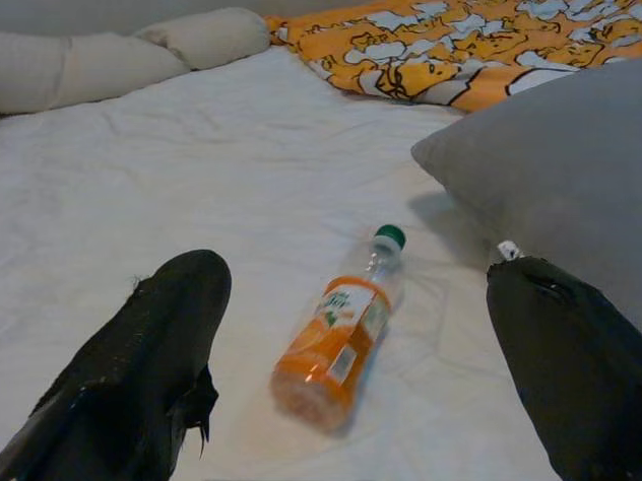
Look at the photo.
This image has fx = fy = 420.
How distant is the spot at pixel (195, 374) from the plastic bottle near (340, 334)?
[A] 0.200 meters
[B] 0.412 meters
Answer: [A] 0.200 meters
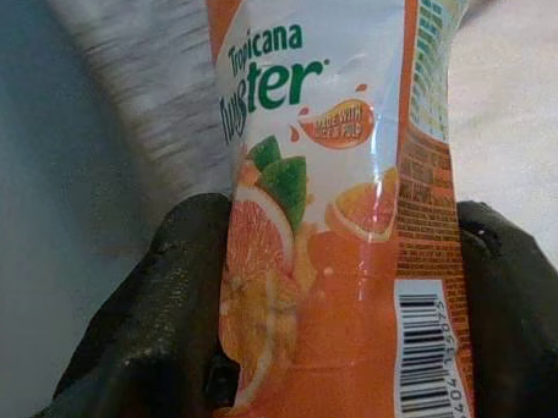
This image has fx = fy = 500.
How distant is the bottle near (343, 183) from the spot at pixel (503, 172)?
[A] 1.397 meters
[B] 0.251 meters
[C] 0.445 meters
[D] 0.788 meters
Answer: [C] 0.445 meters
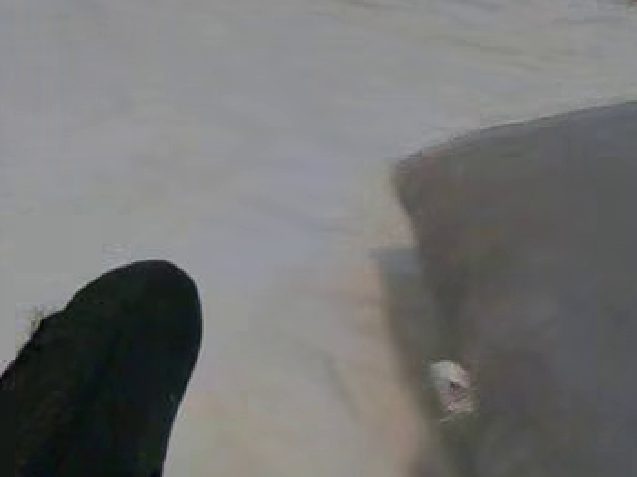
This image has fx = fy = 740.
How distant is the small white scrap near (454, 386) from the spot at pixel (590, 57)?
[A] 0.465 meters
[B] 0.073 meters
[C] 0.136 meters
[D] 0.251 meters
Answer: [A] 0.465 meters
